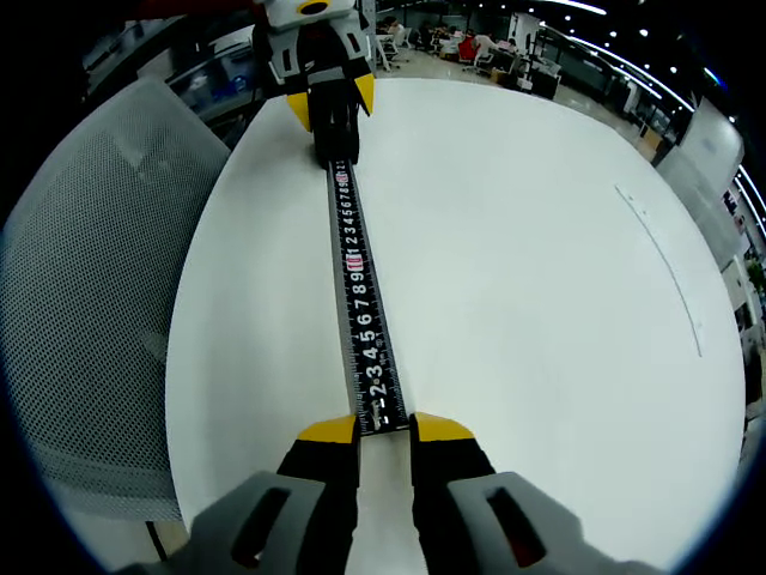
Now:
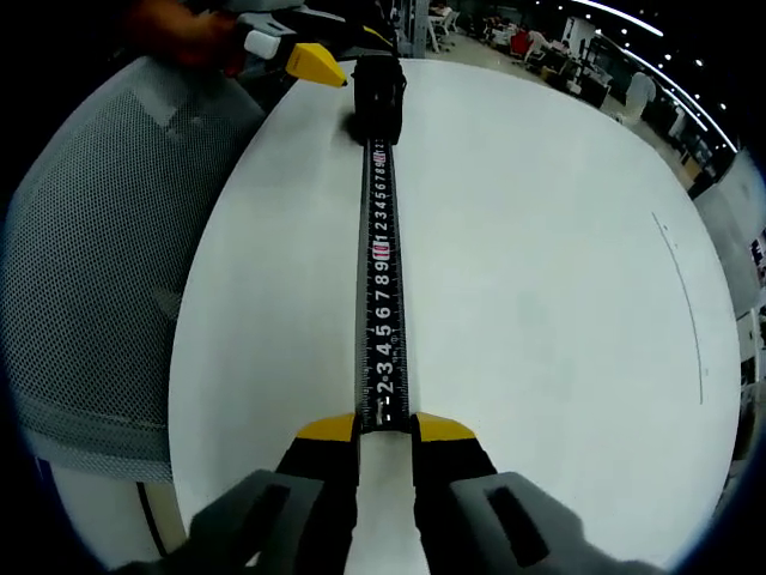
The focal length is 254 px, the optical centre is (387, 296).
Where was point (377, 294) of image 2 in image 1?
[356, 302]
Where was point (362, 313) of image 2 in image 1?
[344, 321]
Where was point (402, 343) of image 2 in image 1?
[388, 345]
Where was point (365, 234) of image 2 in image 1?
[337, 248]
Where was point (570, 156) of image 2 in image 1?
[526, 149]
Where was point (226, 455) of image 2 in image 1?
[231, 485]
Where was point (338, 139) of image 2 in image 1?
[300, 166]
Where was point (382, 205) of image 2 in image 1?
[350, 221]
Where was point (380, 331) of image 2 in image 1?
[364, 337]
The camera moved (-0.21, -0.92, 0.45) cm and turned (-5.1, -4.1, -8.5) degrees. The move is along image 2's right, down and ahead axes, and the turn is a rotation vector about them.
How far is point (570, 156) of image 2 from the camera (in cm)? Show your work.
Same point in image 1: (526, 149)
Lens distortion: too large to triangulate
Depth by eye ≈ 23.6 cm
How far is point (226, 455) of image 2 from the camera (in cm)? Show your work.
Same point in image 1: (231, 485)
Lens distortion: too large to triangulate
Depth by eye ≈ 11.3 cm
